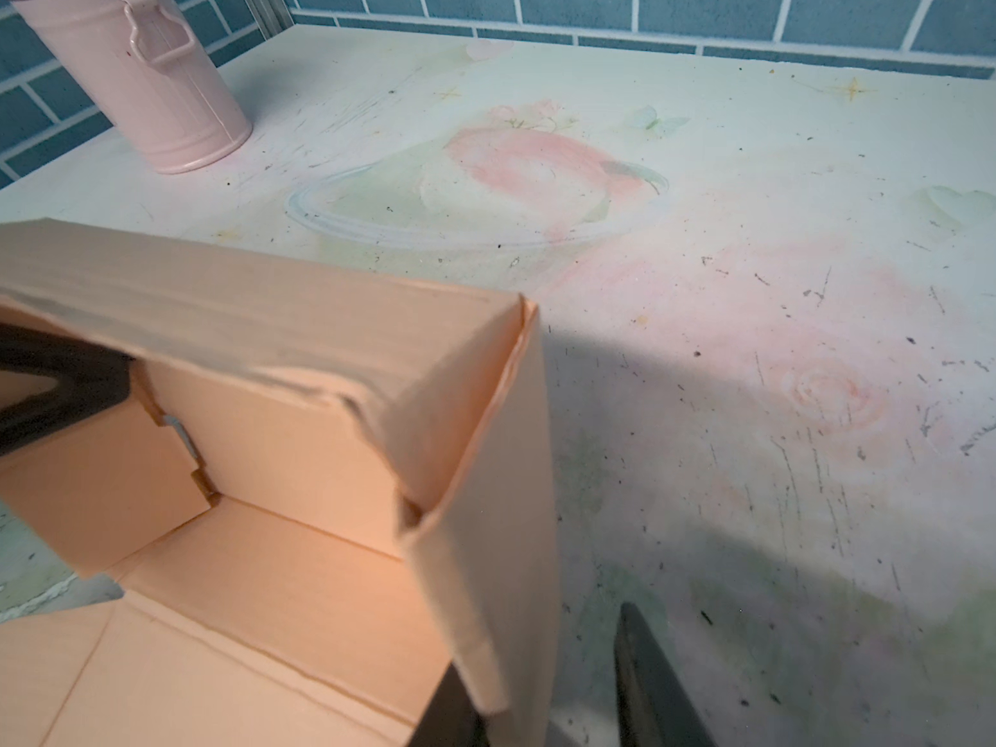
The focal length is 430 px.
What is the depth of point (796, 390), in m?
0.194
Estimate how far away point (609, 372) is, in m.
0.211
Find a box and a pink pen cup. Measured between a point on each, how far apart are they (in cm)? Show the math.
Box: pixel (329, 555), depth: about 16.7 cm
Pink pen cup: pixel (111, 26), depth: about 30.6 cm
Difference across the image: about 37.0 cm
Depth difference = 30.6 - 16.7 = 13.9 cm
Total distance = sqrt(difference across the image^2 + depth difference^2) = sqrt(37.0^2 + 13.9^2) = 39.5 cm
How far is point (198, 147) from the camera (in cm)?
37.1
